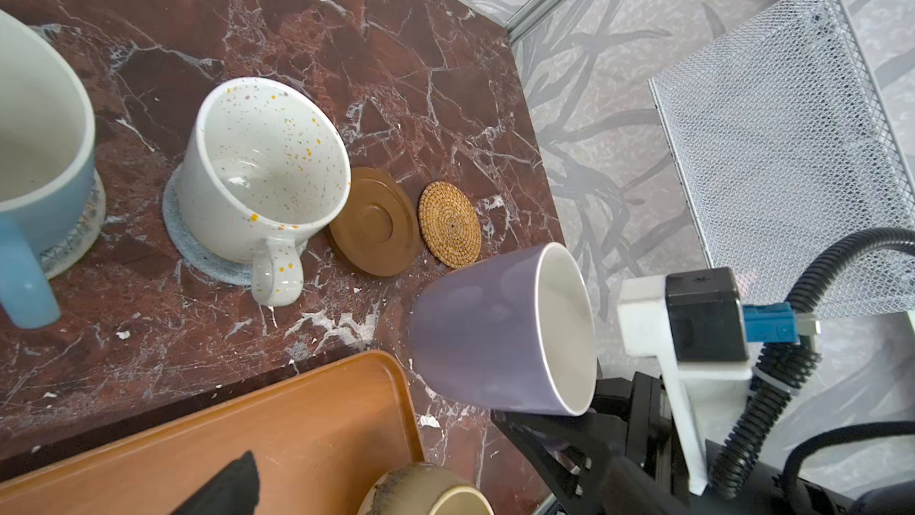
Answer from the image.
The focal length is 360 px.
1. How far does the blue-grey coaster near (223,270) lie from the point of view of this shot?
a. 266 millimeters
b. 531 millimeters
a.
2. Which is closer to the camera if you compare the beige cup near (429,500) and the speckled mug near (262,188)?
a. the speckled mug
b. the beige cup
b.
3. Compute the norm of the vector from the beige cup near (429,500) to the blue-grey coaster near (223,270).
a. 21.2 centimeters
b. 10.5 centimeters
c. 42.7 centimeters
a.
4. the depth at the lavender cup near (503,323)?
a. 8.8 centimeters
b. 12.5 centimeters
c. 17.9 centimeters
c.
